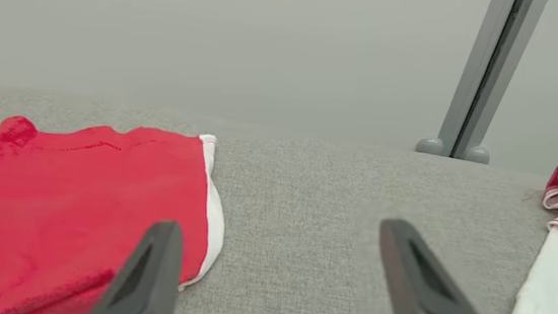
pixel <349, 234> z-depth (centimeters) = 28.4
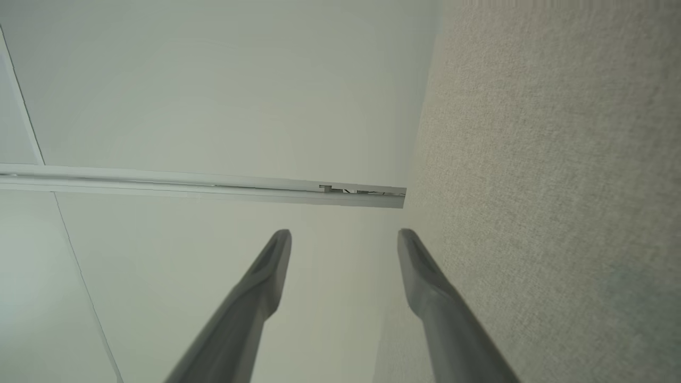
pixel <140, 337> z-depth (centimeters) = 87.2
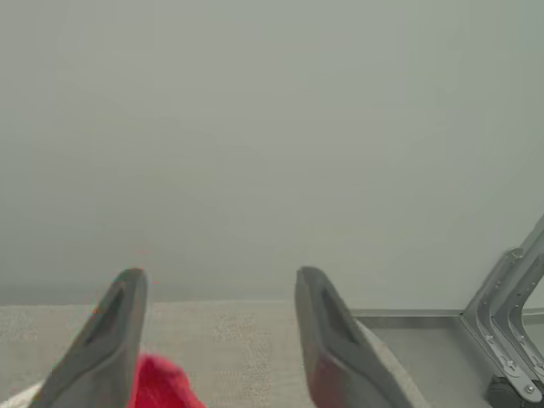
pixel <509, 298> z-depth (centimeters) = 86.4
